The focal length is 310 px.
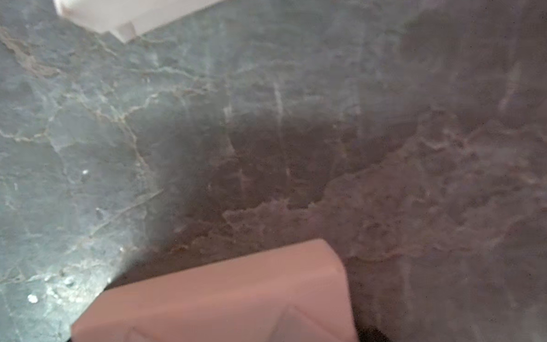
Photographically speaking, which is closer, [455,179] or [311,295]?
[311,295]

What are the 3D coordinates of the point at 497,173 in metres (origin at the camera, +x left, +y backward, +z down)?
(-0.062, -0.100, 0.001)

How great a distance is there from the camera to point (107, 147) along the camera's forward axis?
89 mm

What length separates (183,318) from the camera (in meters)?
0.073

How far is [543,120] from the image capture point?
0.100 m

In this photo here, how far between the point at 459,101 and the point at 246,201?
2.56 inches

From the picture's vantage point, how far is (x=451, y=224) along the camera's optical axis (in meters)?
0.101

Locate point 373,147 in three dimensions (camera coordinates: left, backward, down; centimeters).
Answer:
(-2.8, -9.6, -0.6)

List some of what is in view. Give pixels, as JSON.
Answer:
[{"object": "lid", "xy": [215, 297]}]

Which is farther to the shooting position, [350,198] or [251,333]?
[350,198]

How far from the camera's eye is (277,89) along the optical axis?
9.2 cm

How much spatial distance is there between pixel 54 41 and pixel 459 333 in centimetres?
14.8

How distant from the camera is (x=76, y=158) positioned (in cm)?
8.9

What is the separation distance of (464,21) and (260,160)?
2.56 inches

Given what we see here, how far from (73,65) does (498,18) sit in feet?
0.396

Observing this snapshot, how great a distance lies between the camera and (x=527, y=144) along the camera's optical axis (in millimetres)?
100

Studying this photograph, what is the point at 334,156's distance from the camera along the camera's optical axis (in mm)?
96
